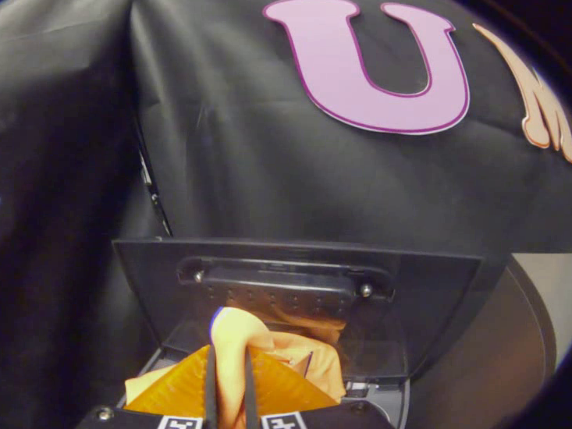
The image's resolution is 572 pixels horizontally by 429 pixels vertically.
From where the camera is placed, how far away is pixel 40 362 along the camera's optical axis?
158 millimetres

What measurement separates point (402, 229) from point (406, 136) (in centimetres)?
17.6

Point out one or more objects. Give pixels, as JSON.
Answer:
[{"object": "orange garment", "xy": [238, 345]}]

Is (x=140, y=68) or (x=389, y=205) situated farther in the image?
(x=389, y=205)

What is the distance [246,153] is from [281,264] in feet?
0.882

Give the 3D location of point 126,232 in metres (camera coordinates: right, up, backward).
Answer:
(-0.233, -0.026, -0.325)

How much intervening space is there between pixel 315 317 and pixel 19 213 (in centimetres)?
33.2

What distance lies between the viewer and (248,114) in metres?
0.382

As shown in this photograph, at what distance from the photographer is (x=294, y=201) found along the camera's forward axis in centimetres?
43.6

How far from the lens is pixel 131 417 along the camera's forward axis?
0.140 feet

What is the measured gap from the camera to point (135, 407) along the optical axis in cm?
5.3

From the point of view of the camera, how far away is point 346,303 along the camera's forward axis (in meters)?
0.197

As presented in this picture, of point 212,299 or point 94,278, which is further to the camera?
point 94,278

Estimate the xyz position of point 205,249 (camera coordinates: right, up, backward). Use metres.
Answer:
(-0.069, -0.034, -0.211)

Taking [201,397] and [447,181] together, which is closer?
[201,397]

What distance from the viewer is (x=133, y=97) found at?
294mm

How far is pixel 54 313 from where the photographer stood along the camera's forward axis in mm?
200

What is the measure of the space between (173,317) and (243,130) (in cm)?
33.2
